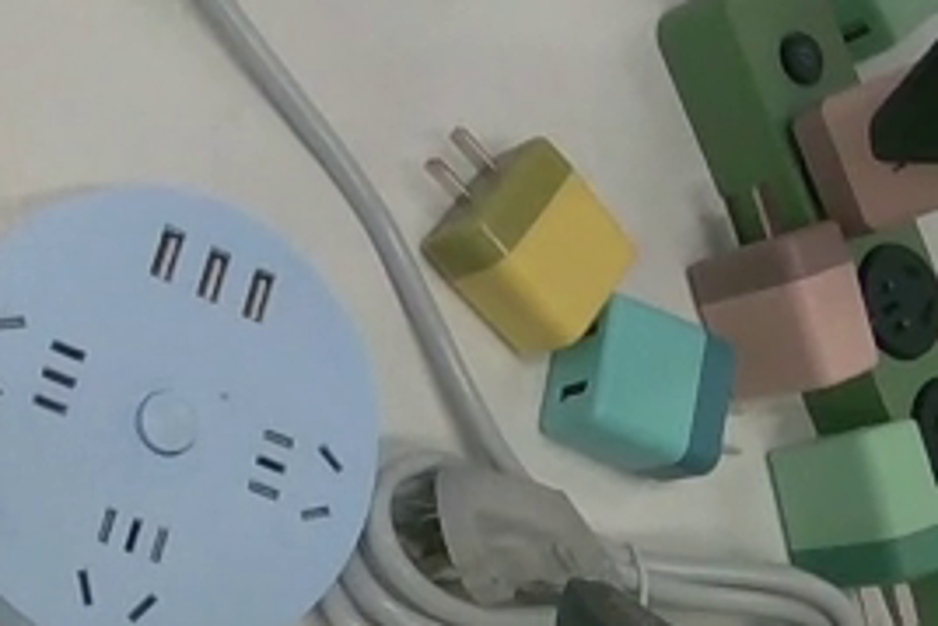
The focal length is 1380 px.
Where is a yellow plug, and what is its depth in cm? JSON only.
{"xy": [526, 243], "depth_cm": 35.8}
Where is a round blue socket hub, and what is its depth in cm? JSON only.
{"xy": [138, 431], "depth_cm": 29.9}
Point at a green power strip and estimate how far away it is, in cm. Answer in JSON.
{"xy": [754, 50], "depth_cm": 40.4}
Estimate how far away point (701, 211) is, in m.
0.423
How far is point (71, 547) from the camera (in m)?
0.289
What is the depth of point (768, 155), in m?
0.408
